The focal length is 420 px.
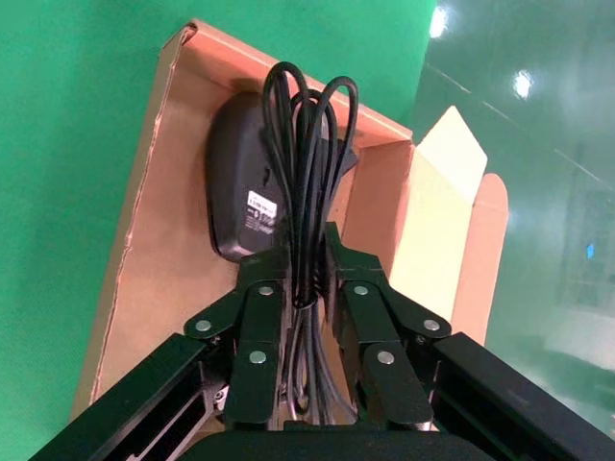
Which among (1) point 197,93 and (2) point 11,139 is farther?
(1) point 197,93

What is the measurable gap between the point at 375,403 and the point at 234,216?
18.6cm

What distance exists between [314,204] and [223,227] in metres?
0.128

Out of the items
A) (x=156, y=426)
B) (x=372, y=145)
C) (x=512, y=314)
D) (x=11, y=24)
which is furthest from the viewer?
(x=512, y=314)

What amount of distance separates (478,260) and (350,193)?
0.194 meters

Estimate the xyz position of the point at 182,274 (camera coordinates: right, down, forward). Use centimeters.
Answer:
(-7.9, 2.7, 25.9)

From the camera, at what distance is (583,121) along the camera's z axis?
0.643 metres

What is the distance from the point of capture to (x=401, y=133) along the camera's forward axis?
0.982 ft

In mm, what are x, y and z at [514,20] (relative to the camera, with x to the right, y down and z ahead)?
(239, -244, 500)

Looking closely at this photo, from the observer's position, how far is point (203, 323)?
101mm

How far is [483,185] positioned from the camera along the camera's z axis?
1.481ft

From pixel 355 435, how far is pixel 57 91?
0.230m

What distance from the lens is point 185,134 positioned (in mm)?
254

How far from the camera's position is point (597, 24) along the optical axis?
63.9cm

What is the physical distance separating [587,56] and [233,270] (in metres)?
0.641

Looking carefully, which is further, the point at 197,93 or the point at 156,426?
the point at 197,93

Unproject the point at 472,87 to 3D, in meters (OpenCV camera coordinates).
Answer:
(0.178, -0.155, 0.465)

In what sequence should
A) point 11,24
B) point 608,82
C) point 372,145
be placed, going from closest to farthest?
1. point 11,24
2. point 372,145
3. point 608,82

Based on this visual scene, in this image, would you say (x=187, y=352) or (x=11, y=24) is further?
(x=11, y=24)

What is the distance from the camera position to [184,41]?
0.215 meters

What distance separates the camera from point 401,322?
10.2 centimetres

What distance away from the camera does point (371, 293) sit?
0.364 ft

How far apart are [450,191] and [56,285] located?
1.055 ft
